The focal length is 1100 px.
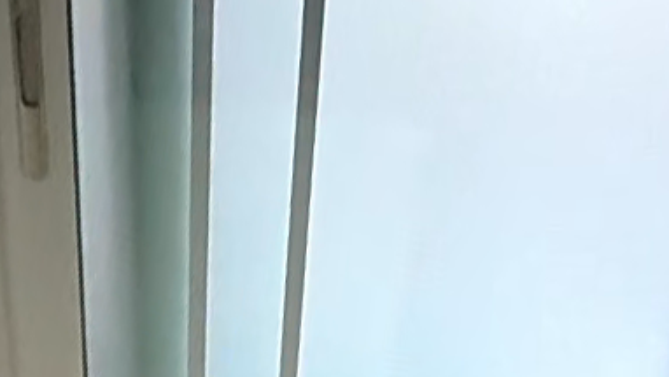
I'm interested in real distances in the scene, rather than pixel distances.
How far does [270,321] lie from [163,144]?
1.041ft

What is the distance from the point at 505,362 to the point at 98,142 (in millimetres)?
573

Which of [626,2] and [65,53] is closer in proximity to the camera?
[626,2]

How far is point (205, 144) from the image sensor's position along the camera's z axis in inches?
38.37

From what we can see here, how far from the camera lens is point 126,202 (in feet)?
3.458

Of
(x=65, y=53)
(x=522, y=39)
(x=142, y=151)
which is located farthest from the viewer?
(x=142, y=151)

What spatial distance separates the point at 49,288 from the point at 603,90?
55.1cm

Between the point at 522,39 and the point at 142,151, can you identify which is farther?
the point at 142,151

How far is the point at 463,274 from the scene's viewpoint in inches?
46.61

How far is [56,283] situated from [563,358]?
634 mm

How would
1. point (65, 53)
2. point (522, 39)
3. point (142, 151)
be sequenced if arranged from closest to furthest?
1. point (522, 39)
2. point (65, 53)
3. point (142, 151)

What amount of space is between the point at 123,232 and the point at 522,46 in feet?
1.480

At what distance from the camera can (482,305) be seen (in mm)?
1253

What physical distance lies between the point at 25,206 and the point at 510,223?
48.2 centimetres

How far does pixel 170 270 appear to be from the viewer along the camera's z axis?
3.604ft

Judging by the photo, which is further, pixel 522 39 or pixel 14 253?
pixel 14 253

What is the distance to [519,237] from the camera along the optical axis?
1.159 m

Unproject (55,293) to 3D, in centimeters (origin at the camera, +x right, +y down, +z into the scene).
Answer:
(-27.9, 10.4, 107.8)

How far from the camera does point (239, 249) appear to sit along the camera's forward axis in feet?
4.208

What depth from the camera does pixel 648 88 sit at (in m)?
1.015

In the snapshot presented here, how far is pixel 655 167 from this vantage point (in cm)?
117.2

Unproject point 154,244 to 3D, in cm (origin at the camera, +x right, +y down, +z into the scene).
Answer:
(-17.9, 5.6, 108.7)

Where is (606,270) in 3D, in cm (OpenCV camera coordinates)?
(31.1, 9.6, 129.4)
